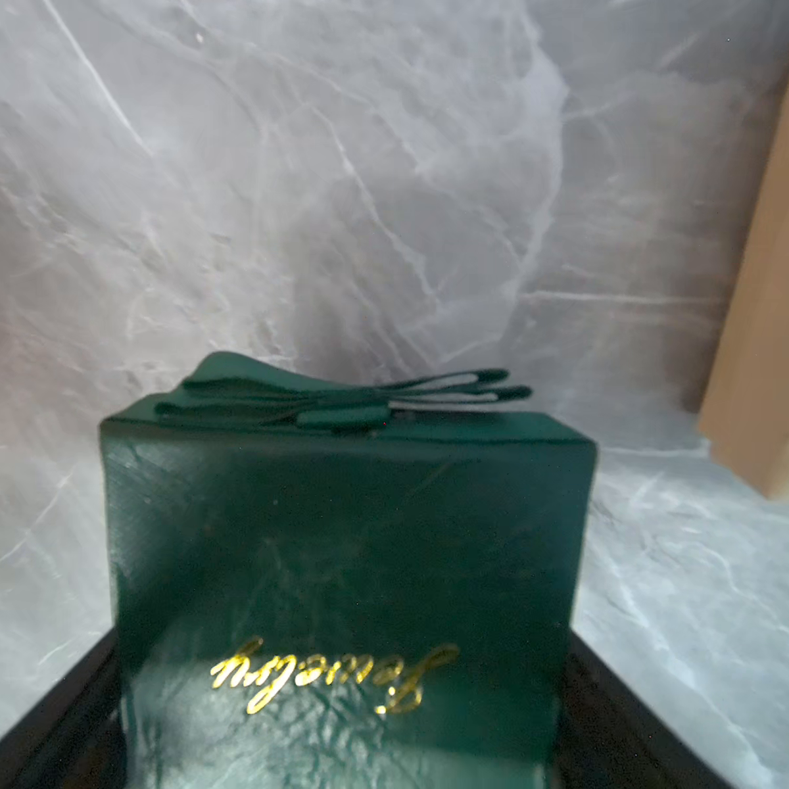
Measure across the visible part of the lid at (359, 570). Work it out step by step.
Actual size ~ 8.0 cm
Endpoints: (110, 570), (578, 570)
Size in pixels = 578 - 110 = 468 px
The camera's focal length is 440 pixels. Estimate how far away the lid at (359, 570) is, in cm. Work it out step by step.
Depth = focal length * actual size / size in pixels = 440 * 8.0 / 468 = 7.5 cm
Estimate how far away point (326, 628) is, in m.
0.076
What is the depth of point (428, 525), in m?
0.073
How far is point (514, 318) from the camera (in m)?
0.120
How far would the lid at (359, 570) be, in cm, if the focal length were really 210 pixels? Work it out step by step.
Depth = focal length * actual size / size in pixels = 210 * 8.0 / 468 = 3.6 cm
